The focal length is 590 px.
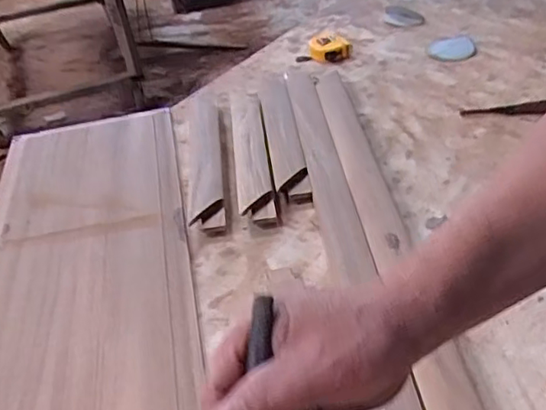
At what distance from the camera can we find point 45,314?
26.49 inches

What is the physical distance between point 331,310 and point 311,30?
1034 millimetres

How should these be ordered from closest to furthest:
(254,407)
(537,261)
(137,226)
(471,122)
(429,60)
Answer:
(254,407) < (537,261) < (137,226) < (471,122) < (429,60)

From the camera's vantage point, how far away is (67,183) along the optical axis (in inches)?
33.70

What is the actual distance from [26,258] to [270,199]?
0.314m

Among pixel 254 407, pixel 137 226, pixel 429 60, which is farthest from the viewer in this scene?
pixel 429 60

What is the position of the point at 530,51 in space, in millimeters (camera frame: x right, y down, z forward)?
(457, -272, 1046)

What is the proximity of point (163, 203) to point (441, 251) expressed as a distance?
21.46 inches

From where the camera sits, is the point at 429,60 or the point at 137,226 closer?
the point at 137,226

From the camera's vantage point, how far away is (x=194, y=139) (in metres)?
0.932

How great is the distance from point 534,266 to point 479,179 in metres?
0.456

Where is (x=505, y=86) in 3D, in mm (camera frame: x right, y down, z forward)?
(388, -198, 984)

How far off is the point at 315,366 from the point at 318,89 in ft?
2.568

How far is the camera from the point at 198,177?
2.741 feet

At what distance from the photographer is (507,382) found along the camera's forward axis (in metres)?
0.556

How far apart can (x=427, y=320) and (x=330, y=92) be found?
2.415 ft

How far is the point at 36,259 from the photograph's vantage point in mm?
742

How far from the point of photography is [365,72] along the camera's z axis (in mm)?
1072

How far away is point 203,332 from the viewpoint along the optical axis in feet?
2.091

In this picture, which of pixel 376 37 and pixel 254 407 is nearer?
pixel 254 407

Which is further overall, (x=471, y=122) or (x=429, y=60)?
(x=429, y=60)

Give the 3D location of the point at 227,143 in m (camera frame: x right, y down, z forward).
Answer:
(-0.073, -0.099, 0.954)

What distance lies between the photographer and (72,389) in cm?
58.8
